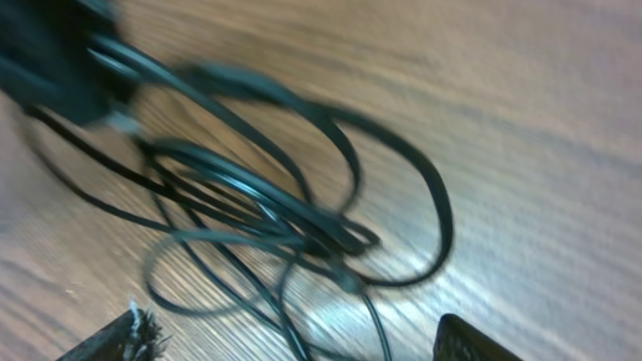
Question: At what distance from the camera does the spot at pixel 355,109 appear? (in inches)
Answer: Roughly 11.3 in from the viewpoint.

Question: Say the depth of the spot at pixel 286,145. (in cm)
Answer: Its depth is about 28.5 cm.

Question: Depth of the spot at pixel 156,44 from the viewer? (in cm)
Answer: The camera is 33.7 cm from the spot at pixel 156,44.

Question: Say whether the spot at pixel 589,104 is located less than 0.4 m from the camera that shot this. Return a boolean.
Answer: True

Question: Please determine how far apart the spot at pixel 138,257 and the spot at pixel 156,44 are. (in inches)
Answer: That's roughly 7.2 in.

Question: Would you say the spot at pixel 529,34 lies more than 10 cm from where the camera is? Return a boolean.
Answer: True

